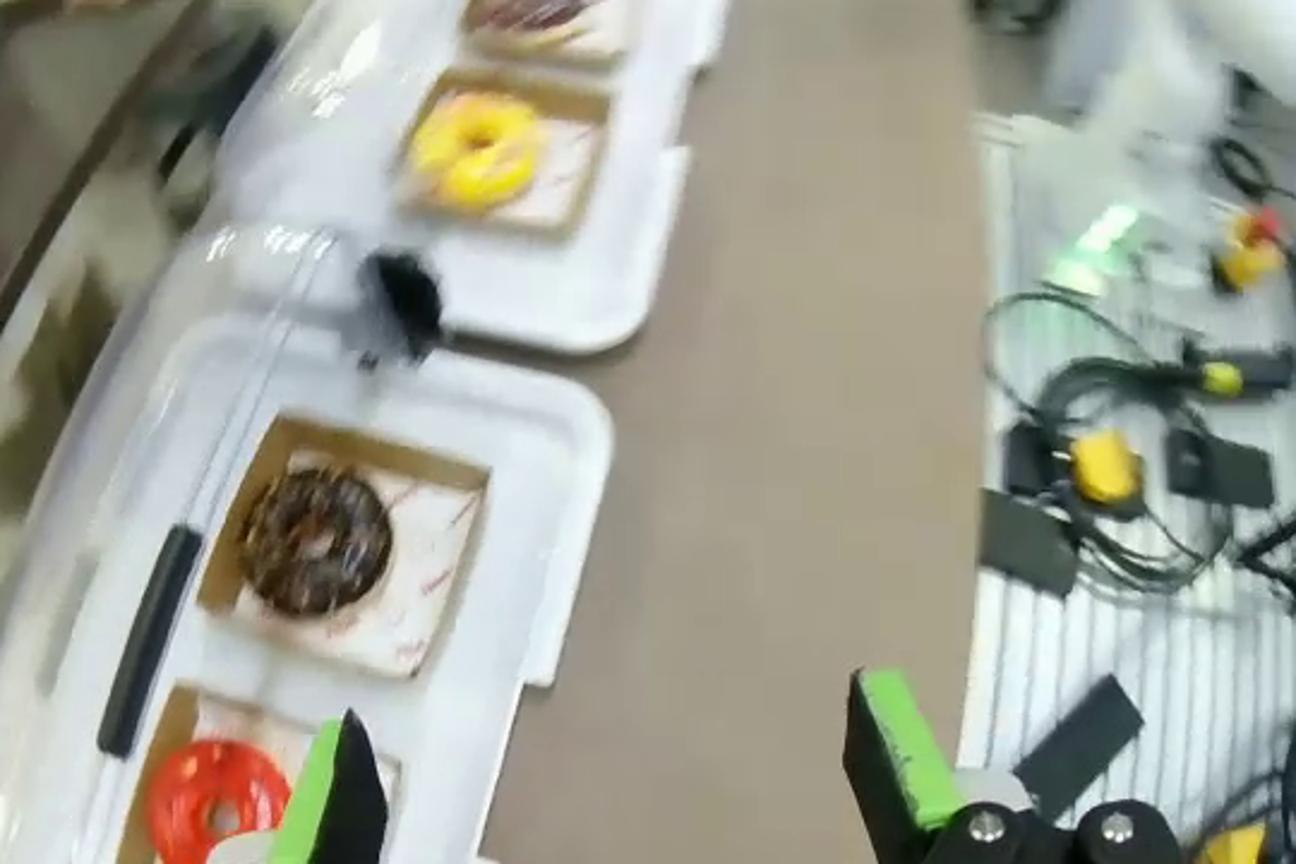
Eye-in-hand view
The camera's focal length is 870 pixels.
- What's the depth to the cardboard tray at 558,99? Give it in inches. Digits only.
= 24.6
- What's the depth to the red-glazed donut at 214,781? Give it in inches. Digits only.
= 16.9
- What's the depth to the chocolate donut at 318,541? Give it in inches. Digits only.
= 19.2
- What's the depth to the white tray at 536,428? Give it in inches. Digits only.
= 20.7
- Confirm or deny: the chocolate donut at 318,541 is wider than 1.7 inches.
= yes
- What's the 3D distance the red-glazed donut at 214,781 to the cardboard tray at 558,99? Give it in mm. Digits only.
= 526
